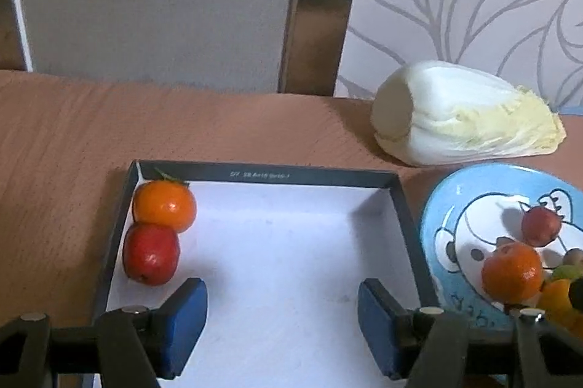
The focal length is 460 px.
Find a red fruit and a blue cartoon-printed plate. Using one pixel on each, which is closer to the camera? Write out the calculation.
Red fruit: pixel (152, 250), depth ≈ 23.8 cm
Blue cartoon-printed plate: pixel (476, 205), depth ≈ 31.9 cm
Depths: 23.8 < 31.9
Closer: red fruit
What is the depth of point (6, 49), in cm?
40.0
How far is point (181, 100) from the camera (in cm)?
38.8
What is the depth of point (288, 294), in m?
0.260
